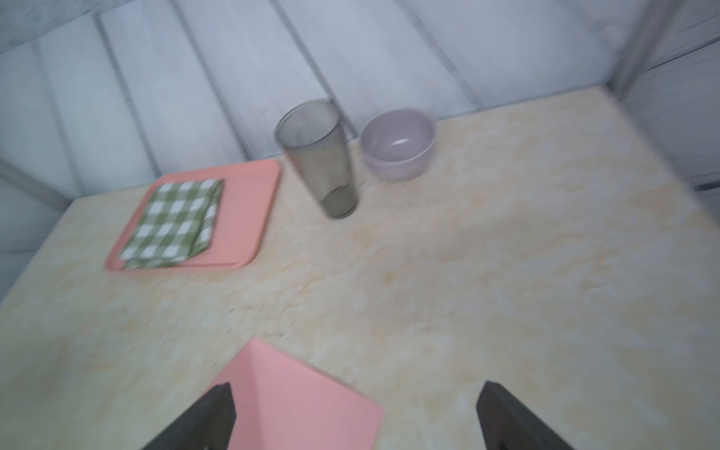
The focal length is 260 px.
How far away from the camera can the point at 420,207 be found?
0.374m

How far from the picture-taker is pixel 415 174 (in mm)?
398

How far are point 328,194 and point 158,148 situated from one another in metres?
0.469

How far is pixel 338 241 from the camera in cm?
37.4

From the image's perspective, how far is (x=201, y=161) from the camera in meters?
0.587

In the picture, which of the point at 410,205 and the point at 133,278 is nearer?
the point at 410,205

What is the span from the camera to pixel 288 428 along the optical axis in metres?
0.262

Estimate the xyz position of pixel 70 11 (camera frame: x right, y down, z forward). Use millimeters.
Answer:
(-479, -328, 448)

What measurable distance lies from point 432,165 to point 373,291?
0.210m

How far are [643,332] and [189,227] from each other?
0.596m

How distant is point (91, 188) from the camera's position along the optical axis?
62.1 cm

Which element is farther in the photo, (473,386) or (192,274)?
(192,274)

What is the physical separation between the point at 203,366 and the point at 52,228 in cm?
59.5

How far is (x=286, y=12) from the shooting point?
0.440 meters

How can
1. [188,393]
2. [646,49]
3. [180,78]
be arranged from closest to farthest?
1. [188,393]
2. [646,49]
3. [180,78]

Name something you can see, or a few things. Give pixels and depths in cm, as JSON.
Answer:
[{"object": "paper", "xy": [298, 405], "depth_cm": 27.2}]

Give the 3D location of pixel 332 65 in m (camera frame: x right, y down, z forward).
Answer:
(-0.049, -0.264, 0.481)

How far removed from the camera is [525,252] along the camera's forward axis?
0.307 metres
